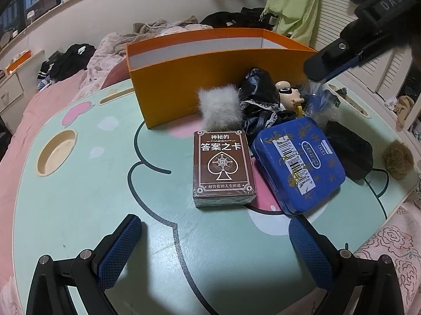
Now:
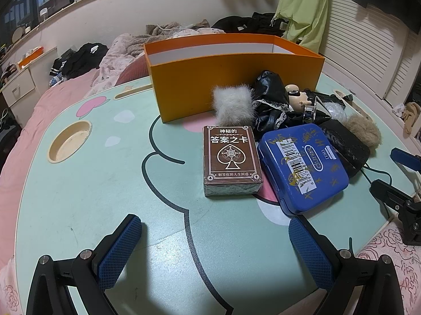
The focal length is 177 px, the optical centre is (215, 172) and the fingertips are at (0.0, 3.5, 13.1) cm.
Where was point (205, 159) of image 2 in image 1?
[195, 169]
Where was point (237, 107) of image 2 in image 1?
[223, 111]
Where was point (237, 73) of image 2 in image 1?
[225, 72]
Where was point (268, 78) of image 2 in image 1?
[256, 76]
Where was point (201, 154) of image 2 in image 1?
[190, 163]
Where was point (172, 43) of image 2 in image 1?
[156, 42]
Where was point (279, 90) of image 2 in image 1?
[269, 89]
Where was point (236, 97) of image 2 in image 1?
[221, 99]
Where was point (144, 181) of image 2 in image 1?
[131, 194]
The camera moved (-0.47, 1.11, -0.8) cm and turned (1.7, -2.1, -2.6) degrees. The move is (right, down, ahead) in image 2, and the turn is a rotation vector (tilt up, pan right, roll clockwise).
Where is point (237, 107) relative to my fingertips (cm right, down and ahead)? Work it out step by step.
Same point in image 1: (223, 111)
Lens distortion: small
Without the rotation = (223, 111) rotated by (-1.7, 2.1, 2.6) degrees = (232, 117)
Parallax in y = 117 − 107 = 10 px
Pixels from centre = 117 − 172 = -55 px
Depth = (focal length × move down − pixels from centre × move ahead) ÷ parallax = (177 × 1.11 − (-55) × (-0.8)) ÷ 10 = (196.47 − 44) ÷ 10 = 152.47 ÷ 10 = 15.2 cm
Right of the camera ≈ 2.0 cm
Down from the camera ≈ -5.9 cm
Offset = (right, down, depth) − fingertips = (2.0, -5.9, 15.2) − (0.0, 3.5, 13.1) = (2.0, -9.4, 2.1) cm
Would the fingertips close on that exact spot? no
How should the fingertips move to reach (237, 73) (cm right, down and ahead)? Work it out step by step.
Same point in image 1: (225, 72)
Lens distortion: too large to triangulate
Depth by eye ≈ 16.1 cm
Right of the camera ≈ 2.3 cm
Down from the camera ≈ -10.3 cm
Offset = (right, down, depth) − fingertips = (2.3, -10.3, 16.1) − (0.0, 3.5, 13.1) = (2.3, -13.8, 3.0) cm
Would the fingertips close on that exact spot? no
